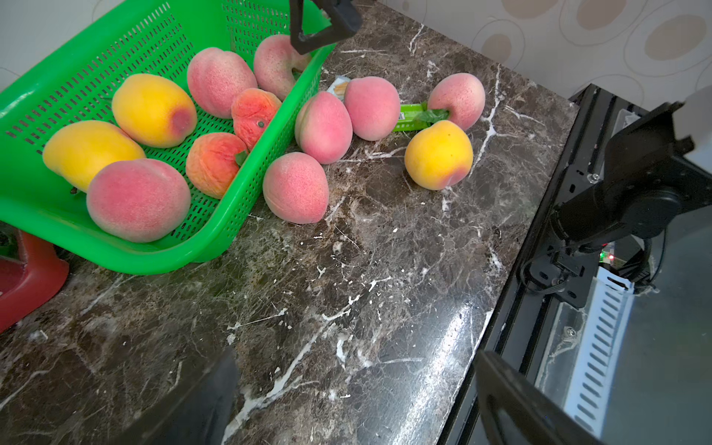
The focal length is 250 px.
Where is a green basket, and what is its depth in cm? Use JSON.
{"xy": [149, 38], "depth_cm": 33.7}
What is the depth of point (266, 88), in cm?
34.7
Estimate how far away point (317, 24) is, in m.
0.34
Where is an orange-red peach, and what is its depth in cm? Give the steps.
Pixel: (211, 165)
Edges: (199, 190), (227, 133)
Size in pixels = sqrt((227 - 199)**2 + (190 - 133)**2) = 64 px
True size ~ 6.7 cm
Depth = focal length * true size / size in pixels = 250 * 6.7 / 64 = 26.2 cm
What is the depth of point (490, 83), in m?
0.45
